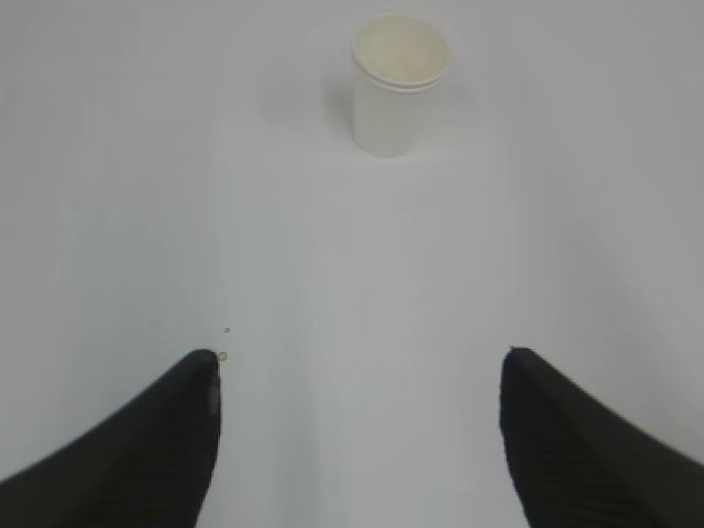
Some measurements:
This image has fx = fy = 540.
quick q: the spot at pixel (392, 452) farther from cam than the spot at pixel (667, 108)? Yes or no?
No.
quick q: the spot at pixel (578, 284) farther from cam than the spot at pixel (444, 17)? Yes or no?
No.
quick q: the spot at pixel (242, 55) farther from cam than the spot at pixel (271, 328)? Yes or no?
Yes.
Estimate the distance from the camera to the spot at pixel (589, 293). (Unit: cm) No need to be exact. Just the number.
39
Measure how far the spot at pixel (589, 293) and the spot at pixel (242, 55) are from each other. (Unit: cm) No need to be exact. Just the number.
35
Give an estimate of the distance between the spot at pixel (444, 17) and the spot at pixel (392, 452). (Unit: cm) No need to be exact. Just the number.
42
